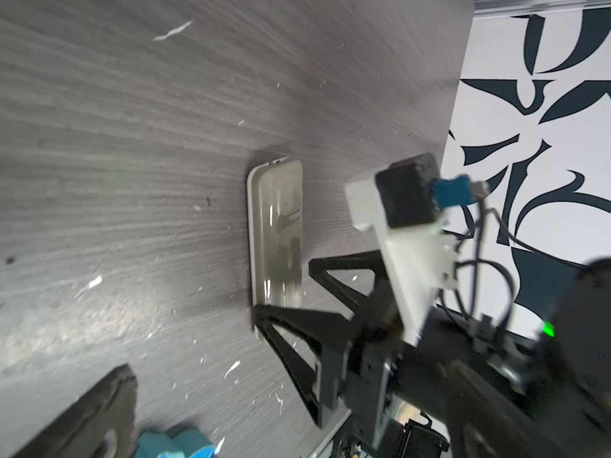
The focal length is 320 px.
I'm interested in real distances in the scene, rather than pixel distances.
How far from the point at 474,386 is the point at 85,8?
176 millimetres

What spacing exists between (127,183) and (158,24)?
7.0cm

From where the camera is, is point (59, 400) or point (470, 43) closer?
point (59, 400)

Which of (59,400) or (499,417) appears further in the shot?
(59,400)

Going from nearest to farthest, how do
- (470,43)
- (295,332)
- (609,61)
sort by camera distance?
(295,332) → (609,61) → (470,43)

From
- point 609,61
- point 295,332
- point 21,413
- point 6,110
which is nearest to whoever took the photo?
point 6,110

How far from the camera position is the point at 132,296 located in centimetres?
16.3

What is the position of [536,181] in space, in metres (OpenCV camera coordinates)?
(0.471, -0.093, 0.685)

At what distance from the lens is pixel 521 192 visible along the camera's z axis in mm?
701

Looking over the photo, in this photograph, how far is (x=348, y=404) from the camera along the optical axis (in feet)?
0.641

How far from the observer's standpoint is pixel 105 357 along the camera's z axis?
0.159m

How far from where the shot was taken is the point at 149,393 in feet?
0.618

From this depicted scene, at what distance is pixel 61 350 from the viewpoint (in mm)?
140

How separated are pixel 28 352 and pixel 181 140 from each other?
0.358ft

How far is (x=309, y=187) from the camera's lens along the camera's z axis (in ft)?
0.920

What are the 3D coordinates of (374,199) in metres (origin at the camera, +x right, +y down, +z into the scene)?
(0.036, -0.015, 0.172)

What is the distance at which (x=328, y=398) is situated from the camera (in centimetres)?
19.3

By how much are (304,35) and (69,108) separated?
16.7 centimetres

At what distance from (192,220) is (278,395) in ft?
0.694

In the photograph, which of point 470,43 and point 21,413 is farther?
point 470,43

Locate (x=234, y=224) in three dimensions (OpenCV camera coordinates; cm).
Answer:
(-4.8, -0.3, 21.3)

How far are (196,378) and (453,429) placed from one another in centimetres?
17.2

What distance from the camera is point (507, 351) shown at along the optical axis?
0.183 meters
